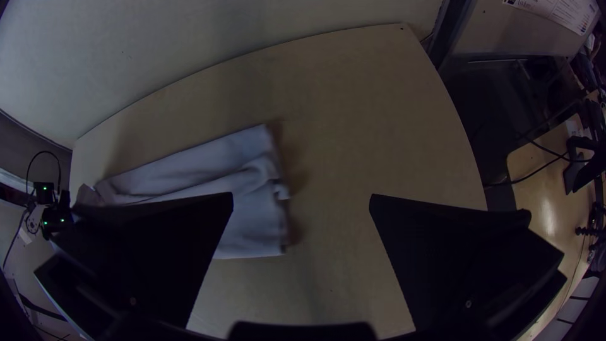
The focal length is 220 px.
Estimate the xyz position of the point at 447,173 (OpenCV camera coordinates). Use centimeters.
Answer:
(23.3, 4.8, 29.0)

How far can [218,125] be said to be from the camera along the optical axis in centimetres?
38.4

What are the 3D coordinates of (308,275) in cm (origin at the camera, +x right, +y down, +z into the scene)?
(1.0, 19.5, 27.9)

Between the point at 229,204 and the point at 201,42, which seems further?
the point at 201,42

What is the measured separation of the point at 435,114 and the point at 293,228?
0.302 meters

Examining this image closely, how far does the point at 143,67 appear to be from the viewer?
1.307ft

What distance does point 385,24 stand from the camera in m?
0.403

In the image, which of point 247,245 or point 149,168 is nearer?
point 247,245

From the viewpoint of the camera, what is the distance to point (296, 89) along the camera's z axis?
1.248 feet

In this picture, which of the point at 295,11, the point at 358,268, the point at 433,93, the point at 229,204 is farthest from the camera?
the point at 295,11

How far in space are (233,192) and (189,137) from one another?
154 mm

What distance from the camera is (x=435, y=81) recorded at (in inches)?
13.47

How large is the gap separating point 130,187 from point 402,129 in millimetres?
564

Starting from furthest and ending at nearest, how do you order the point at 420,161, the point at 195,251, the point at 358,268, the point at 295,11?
the point at 295,11 → the point at 420,161 → the point at 358,268 → the point at 195,251

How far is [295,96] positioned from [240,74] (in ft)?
0.435

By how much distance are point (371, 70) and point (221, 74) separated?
304 mm

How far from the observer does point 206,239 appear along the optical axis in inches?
3.01

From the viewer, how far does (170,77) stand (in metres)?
0.457

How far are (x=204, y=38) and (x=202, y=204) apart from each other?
0.425 m

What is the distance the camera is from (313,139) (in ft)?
1.134

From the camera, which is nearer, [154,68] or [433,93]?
[433,93]

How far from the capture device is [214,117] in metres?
0.391

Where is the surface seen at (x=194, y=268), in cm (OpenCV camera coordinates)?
(-4.1, 4.7, 6.6)
